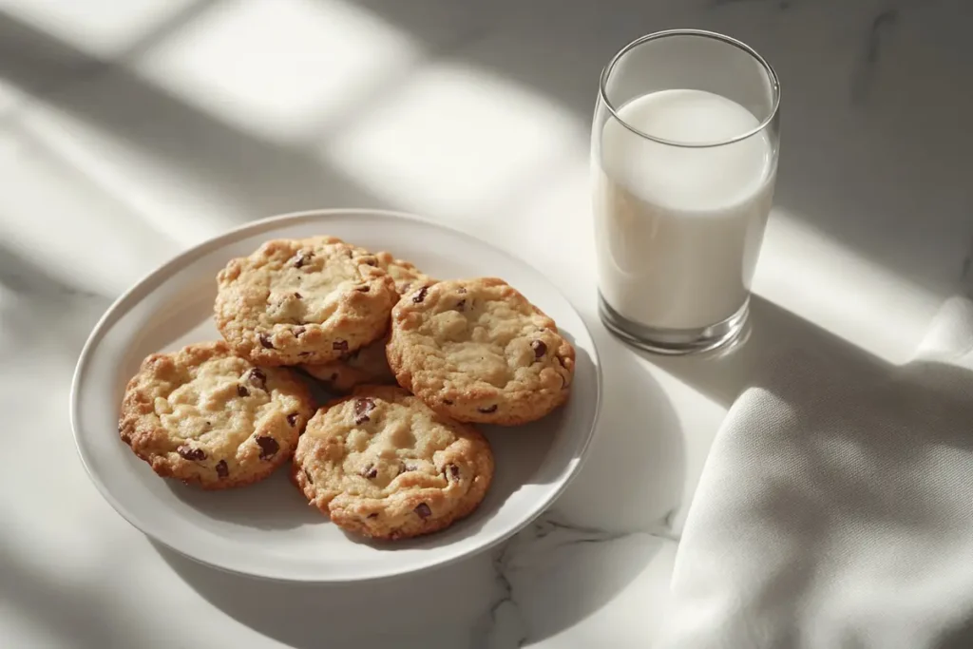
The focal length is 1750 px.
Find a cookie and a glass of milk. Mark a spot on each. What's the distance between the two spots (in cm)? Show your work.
Cookie: at (391, 465), depth ~ 69.0 cm
Glass of milk: at (682, 187), depth ~ 70.3 cm
Gap in the image plane ~ 16.1 cm
Depth gap = 70.3 - 69.0 = 1.3 cm
Distance = sqrt(gap in the image plane**2 + depth gap**2) = sqrt(16.1**2 + 1.3**2) = 16.2 cm
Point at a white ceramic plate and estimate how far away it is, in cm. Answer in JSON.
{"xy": [274, 501], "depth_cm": 70.6}
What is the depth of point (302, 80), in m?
0.916
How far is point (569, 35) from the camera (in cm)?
93.2
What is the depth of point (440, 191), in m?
0.856
